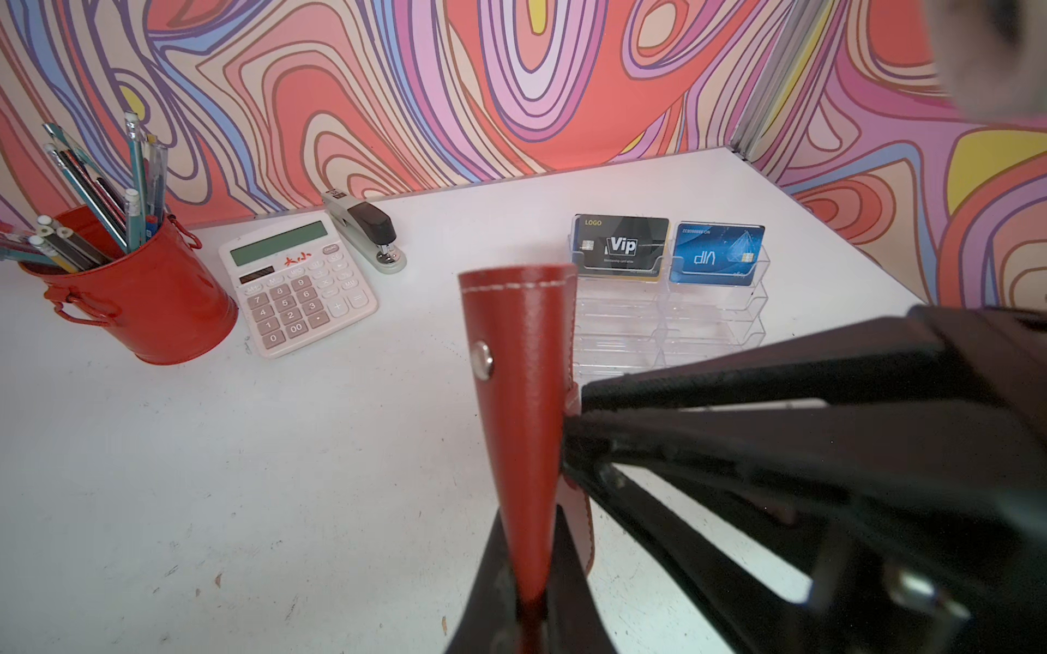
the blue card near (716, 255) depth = 36.6 cm
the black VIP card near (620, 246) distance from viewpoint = 35.6 cm
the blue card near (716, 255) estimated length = 8.7 cm
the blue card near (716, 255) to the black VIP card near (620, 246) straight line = 9.9 cm
